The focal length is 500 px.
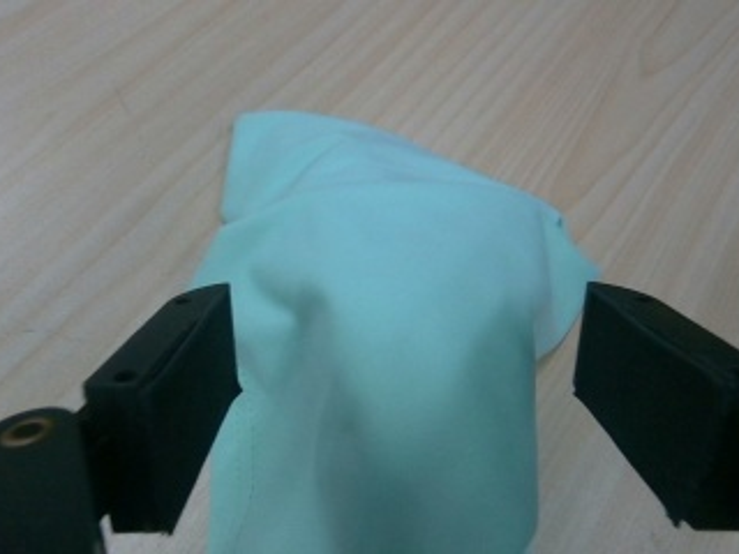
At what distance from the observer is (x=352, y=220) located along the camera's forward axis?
12.8cm

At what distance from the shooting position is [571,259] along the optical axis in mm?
157

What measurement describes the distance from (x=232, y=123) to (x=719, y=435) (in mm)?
180

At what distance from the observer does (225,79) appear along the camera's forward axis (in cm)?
20.1

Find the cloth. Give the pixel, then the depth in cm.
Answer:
(386, 335), 10.7 cm

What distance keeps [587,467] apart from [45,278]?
0.608 feet

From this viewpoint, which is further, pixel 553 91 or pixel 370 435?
pixel 553 91

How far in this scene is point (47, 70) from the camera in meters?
0.195

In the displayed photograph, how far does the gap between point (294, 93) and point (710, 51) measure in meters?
0.194

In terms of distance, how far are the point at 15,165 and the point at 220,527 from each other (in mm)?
146

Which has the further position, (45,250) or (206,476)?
(45,250)

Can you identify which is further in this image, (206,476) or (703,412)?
(206,476)

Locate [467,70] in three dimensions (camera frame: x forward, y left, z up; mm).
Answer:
(215, -42, 89)

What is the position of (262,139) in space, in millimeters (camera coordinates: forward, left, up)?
(179, 39, 49)

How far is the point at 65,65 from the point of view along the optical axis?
0.197m

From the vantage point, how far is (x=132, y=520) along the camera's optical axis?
0.068m

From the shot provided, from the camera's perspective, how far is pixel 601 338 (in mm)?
91

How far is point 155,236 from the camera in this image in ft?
0.565
